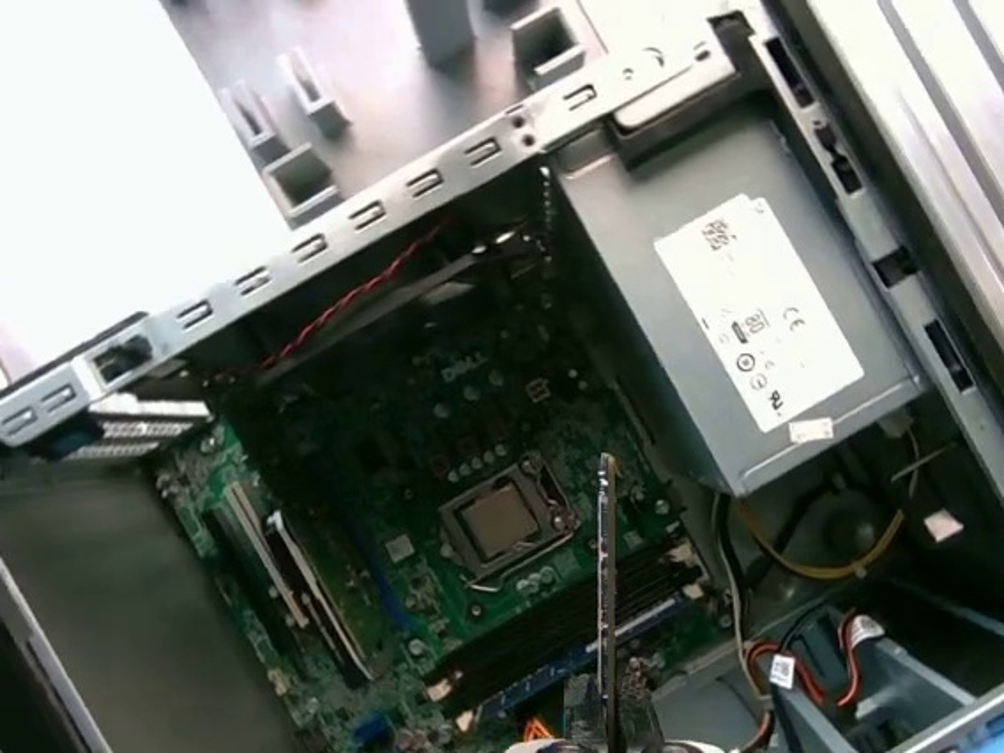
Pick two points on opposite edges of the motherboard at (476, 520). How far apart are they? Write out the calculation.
Actual size ≈ 24.5 cm
Edges: (242, 630), (643, 443)
Size in the image = √((643 - 242)² + (630 - 443)²) = 442 px
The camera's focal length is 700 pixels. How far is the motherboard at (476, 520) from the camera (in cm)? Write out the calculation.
Distance from the camera = focal length · actual size / size in the image = 700 · 24.5 / 442 = 38.8 cm
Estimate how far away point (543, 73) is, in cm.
36.0
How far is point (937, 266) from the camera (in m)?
0.236
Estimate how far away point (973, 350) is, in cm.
23.7
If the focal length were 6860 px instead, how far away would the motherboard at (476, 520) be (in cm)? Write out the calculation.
Distance from the camera = focal length · actual size / size in the image = 6860 · 24.5 / 442 = 380.2 cm
